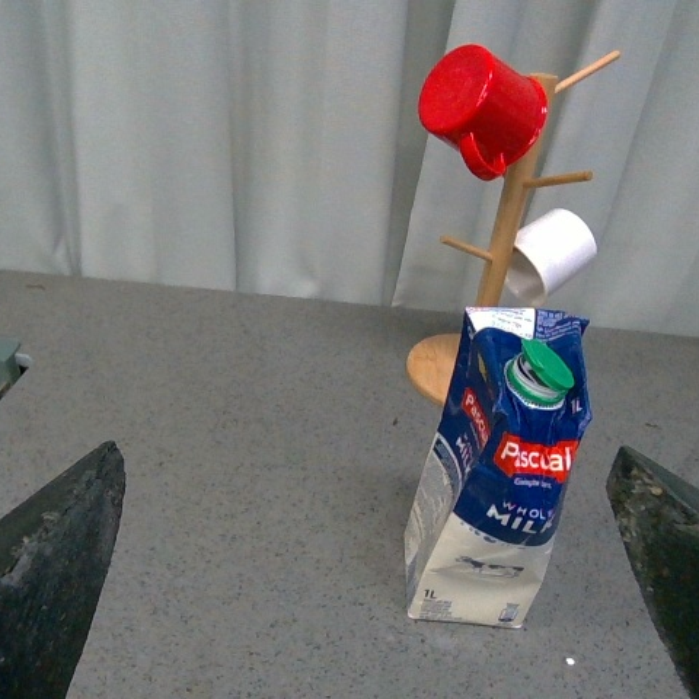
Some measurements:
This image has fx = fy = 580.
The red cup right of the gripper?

yes

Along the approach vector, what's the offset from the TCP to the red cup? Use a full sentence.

Depth-wise, along the approach, the red cup lies in front of the fingers by 35.0 centimetres.

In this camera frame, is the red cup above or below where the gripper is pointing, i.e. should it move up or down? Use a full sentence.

In the gripper's camera frame, the direction toward the red cup is up.

